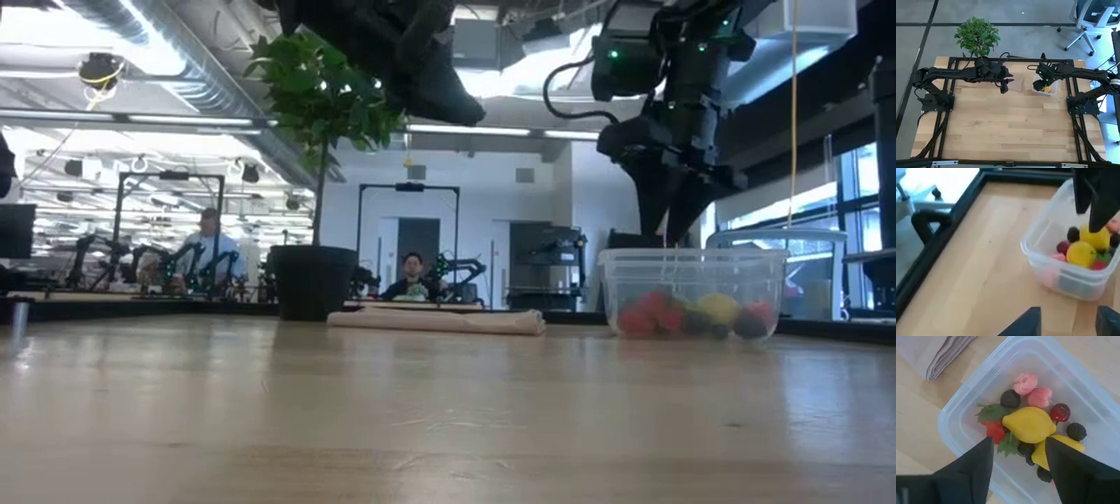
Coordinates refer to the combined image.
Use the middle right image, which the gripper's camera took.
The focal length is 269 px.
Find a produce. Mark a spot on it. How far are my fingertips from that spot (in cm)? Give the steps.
Where the fingertips would meet: pixel (1071, 319), depth: about 11.0 cm
Produce: pixel (1081, 252), depth: about 36.7 cm
Ahead = object depth - fingertip depth = 36.7 - 11.0 = 25.7 cm
Right of the fingertips: about 3.8 cm
Down from the fingertips: about -4.6 cm
Distance = sqrt(ahead^2 + right^2 + down^2) = sqrt(25.7^2 + 3.8^2 + (-4.6)^2) = 26.4 cm
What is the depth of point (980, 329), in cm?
35.8
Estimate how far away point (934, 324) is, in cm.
36.9
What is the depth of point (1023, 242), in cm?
33.2
